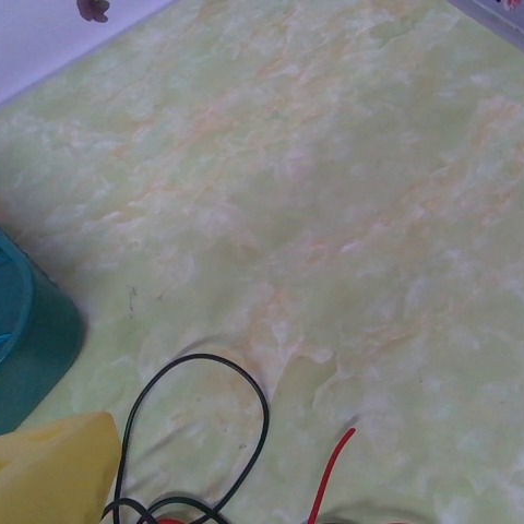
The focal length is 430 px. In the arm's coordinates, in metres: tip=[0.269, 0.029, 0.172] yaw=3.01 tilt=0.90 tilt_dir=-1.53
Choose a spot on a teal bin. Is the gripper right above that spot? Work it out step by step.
Teal bin: pixel (25, 324)
Where the gripper would land: (391, 451)
Error right in the image: about -0.195 m
Error up in the image: about 0.069 m
Image right, in the arm's axes = (cos(yaw), sin(yaw)) = (cos(3.01), sin(3.01)) = (-0.991, 0.131)
Image up, in the arm's axes = (-sin(yaw), cos(yaw)) = (-0.131, -0.991)
Move = error right * image right + error up * image up = -0.195 * (-0.991, 0.131) + 0.069 * (-0.131, -0.991) = (0.184, -0.094) m
Target = tip + move = (0.269, 0.029) + (0.184, -0.094) = (0.453, -0.065) m
Distance to move = sqrt(0.184^2 + (-0.094)^2) = 0.207 m
Lined up (within 0.02 m)? 0.207 >= 0.02, so no
